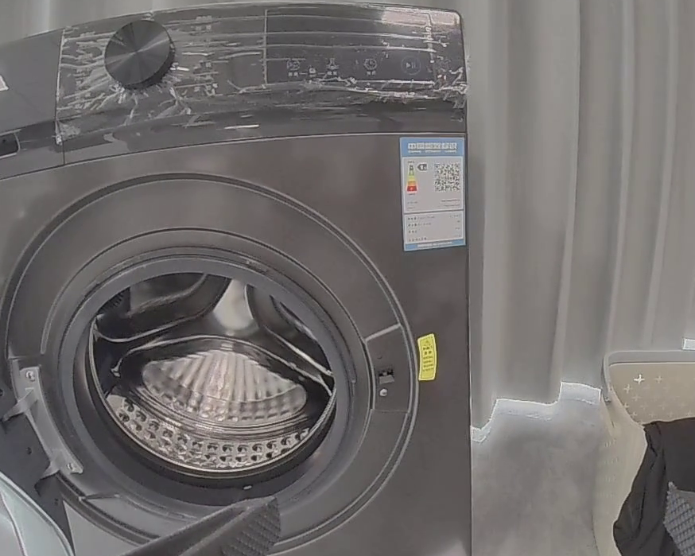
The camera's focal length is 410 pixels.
please estimate depth for the surface at (430, 429)
Tell me briefly.
Looks like 461 mm.

please estimate depth for the surface at (542, 394)
Tell me briefly.
Looks like 1030 mm.

please estimate depth for the surface at (390, 157)
Tell me briefly.
Looks like 378 mm.

please estimate depth for the surface at (576, 288)
Tell me briefly.
Looks like 999 mm.

please estimate depth for the surface at (466, 68)
Tell me briefly.
Looks like 360 mm.

please estimate depth for the surface at (352, 64)
Tell me briefly.
Looks like 347 mm.

